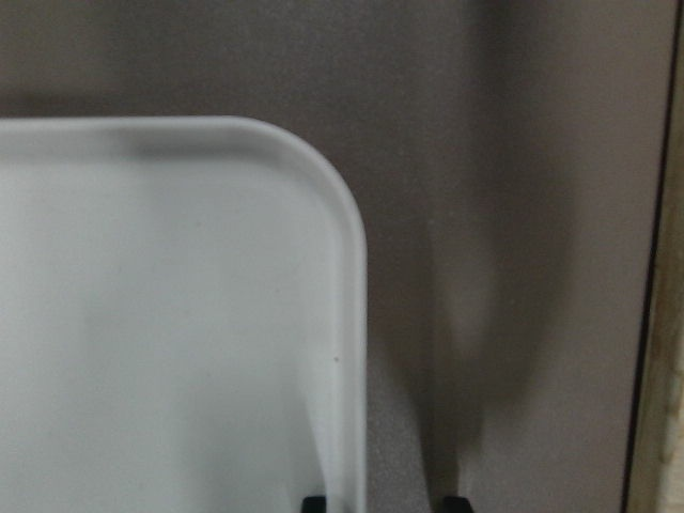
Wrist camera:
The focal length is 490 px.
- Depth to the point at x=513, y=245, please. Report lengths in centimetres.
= 14.3
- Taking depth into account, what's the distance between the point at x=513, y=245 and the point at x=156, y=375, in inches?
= 4.3
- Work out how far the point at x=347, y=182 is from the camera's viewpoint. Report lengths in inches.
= 5.4
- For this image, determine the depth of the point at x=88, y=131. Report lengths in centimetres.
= 13.0
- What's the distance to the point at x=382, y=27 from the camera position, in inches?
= 5.2
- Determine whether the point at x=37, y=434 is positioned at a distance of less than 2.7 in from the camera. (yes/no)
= no
